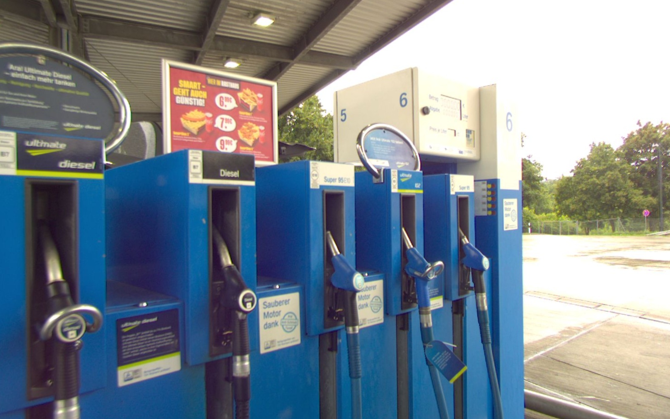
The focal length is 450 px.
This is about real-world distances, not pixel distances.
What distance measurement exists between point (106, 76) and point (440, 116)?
1.20 metres

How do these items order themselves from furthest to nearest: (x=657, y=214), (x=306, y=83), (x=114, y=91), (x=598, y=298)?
(x=657, y=214), (x=598, y=298), (x=306, y=83), (x=114, y=91)

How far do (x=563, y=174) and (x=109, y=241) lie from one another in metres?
63.0

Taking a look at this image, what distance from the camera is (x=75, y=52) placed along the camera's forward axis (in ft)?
3.20

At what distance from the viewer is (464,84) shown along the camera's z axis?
2.08 metres

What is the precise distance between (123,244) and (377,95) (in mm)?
1407

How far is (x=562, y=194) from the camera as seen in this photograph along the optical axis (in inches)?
2238

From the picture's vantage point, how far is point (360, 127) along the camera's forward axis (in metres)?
2.05

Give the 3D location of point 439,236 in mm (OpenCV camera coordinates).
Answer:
(7090, 1771, 31332)

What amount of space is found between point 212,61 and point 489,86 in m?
1.44

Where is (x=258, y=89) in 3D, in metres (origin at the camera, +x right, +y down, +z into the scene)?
(-0.25, -0.38, 1.49)

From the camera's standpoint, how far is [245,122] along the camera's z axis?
5.54ft

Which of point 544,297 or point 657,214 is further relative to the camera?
point 657,214

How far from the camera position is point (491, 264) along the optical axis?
1414 centimetres

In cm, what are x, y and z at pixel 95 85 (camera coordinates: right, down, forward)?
(-56, -28, 103)

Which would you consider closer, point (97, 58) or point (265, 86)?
point (97, 58)

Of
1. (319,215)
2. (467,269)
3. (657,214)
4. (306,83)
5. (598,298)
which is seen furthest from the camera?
(657,214)

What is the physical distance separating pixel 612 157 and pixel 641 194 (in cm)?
538

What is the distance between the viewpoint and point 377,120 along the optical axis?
6.78ft

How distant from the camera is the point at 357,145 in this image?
1.96 meters

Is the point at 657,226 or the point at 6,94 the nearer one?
the point at 6,94

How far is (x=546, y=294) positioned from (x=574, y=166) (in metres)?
51.9

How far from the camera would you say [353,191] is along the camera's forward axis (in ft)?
5.27
